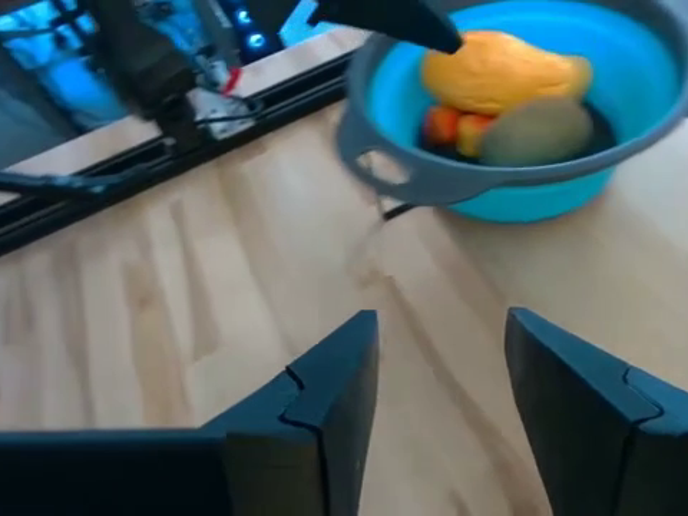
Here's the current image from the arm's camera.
Q: tool tip to the round blue bowl seen at (x=634, y=40), in tool frame
A: right: 13.5cm, up: 8.1cm and forward: 23.2cm
